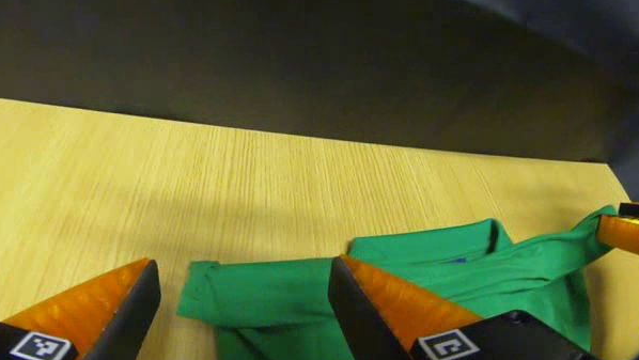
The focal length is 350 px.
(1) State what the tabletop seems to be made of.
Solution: It seems to be made of light-coloured wood or a wood-look laminate.
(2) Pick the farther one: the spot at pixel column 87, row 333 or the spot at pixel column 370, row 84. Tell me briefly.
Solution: Looks like the spot at pixel column 370, row 84.
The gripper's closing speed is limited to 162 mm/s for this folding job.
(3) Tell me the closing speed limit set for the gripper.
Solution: The gripper's closing speed limit is 162 mm/s.
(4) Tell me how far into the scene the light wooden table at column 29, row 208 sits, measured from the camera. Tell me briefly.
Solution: 20.0 cm, roughly.
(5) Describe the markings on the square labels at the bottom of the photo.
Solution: They have black-and-white blocky patterns, like fiducial markers.
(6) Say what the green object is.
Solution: It looks like a piece of clothing, possibly a shirt.
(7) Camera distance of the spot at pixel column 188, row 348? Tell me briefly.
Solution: Close to 19.3 cm.
